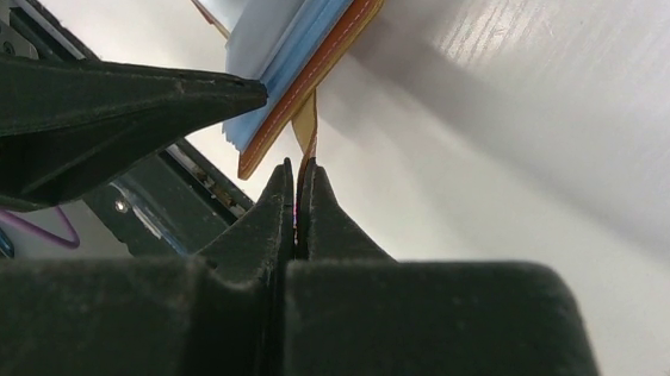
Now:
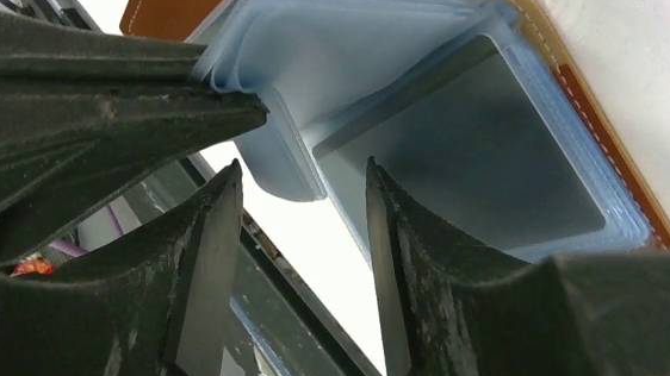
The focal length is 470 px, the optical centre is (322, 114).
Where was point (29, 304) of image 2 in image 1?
on the gripper
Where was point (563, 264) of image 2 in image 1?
on the gripper
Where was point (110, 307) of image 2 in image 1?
on the gripper
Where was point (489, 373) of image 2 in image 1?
on the gripper
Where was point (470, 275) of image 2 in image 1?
on the gripper
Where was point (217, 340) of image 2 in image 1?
on the gripper
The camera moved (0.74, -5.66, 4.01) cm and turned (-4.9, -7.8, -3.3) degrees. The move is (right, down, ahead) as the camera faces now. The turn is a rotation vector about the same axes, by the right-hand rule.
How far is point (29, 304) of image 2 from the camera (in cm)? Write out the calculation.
Same point in image 1: it moves with the camera, so can't triangulate
Depth by eye ~ 4.4 cm
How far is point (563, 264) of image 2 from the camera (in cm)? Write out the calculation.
Same point in image 1: it moves with the camera, so can't triangulate
Depth by eye ~ 3.6 cm
